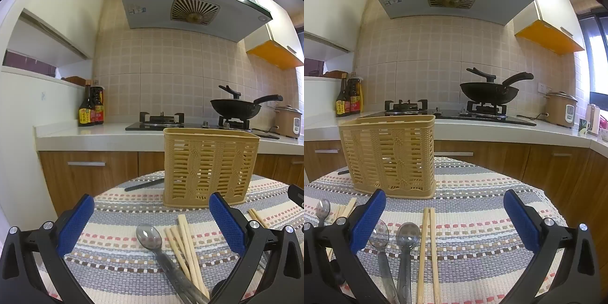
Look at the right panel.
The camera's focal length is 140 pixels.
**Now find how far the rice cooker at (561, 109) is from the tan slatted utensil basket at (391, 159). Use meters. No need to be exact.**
About 1.07 meters apart.

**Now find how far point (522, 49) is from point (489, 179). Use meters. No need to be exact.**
About 1.14 meters apart.

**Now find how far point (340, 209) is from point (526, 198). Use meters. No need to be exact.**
About 0.37 meters apart.

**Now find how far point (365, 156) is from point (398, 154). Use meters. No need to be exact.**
About 0.07 meters apart.

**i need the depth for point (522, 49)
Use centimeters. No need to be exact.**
It's about 86 centimeters away.

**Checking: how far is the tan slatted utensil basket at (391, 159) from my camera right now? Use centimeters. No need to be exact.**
Roughly 22 centimeters from the viewpoint.

